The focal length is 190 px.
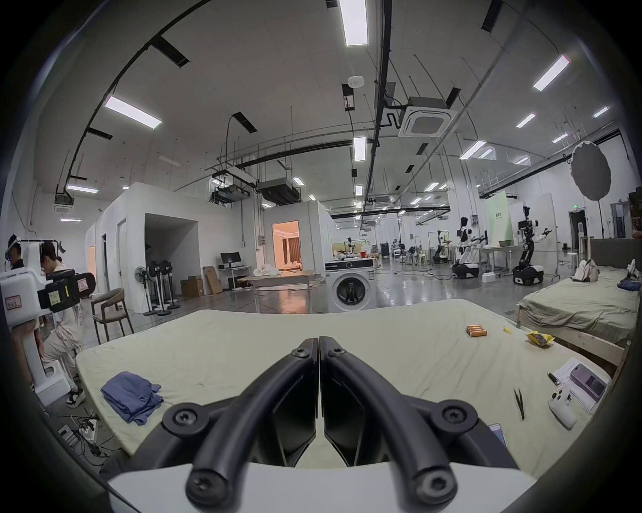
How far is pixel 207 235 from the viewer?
551.6 centimetres

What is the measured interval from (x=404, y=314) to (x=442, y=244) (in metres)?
8.234

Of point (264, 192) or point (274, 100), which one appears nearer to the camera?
point (274, 100)

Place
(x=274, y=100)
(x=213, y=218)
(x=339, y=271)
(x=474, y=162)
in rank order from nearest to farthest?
1. (x=339, y=271)
2. (x=274, y=100)
3. (x=213, y=218)
4. (x=474, y=162)

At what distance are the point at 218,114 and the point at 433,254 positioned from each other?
32.409 ft

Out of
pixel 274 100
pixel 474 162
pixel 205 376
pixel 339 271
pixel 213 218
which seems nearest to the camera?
pixel 205 376

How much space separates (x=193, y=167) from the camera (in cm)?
658.8

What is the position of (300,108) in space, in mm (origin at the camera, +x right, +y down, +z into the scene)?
(-628, -4503, 4582)

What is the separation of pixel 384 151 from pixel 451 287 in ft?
21.895

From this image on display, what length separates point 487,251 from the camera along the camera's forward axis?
372.6 centimetres

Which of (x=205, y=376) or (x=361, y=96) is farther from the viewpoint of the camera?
(x=361, y=96)

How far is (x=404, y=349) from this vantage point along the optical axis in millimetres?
613

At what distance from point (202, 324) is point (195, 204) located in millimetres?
5565

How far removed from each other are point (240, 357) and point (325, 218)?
786.2 cm

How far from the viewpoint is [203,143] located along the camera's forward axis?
5254 mm

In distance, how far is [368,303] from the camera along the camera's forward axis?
2.228 metres

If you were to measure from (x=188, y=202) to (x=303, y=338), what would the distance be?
5952 mm

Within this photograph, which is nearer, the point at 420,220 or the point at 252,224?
the point at 252,224

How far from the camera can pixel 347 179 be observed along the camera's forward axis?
8857mm

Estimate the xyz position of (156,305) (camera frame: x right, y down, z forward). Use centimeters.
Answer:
(-418.8, 124.4, 354.1)

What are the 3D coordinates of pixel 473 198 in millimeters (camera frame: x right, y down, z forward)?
(5747, -2209, 5465)

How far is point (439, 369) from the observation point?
44.2 cm

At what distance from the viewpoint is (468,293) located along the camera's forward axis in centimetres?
279.7
